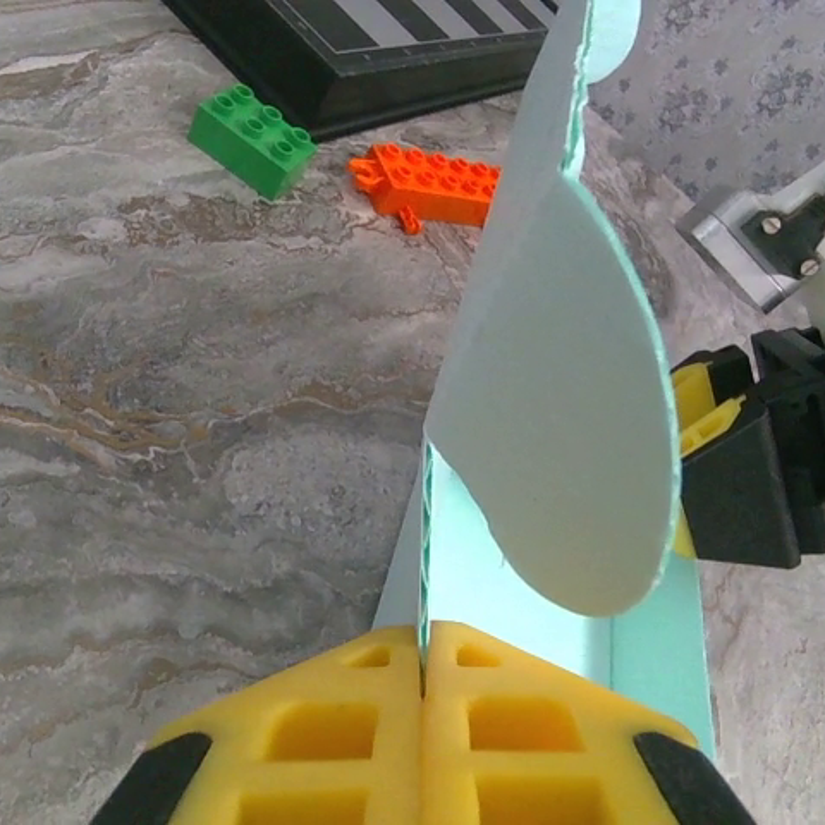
If the green brick located at (x=241, y=133) and the orange brick located at (x=409, y=184) exchange spots in this image, where does the orange brick located at (x=409, y=184) sit relative to the green brick located at (x=241, y=133), left or right?
left

If this photo were mirrored horizontally, which would appear on the right, the orange brick located at (x=409, y=184) or the green brick located at (x=241, y=133)?
the green brick

